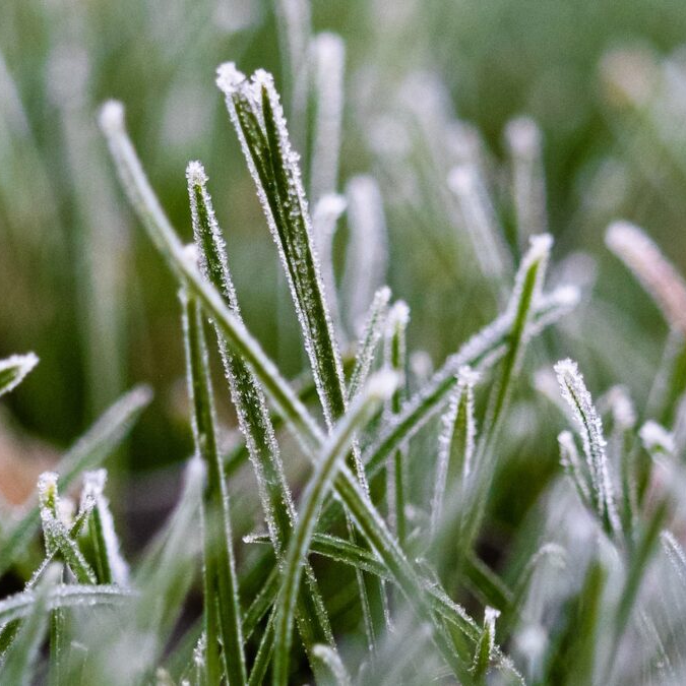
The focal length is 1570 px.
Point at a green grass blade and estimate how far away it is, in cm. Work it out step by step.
Position in the image: (251, 402)
Edges: (188, 166), (313, 640)
Size in the image = sqrt((313 - 188)**2 + (640 - 166)**2) = 490 px
Physical size ~ 4.3 cm
Distance = focal length * physical size / size in the image = 1570 * 4.3 / 490 = 13.8 cm
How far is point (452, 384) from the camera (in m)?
0.14
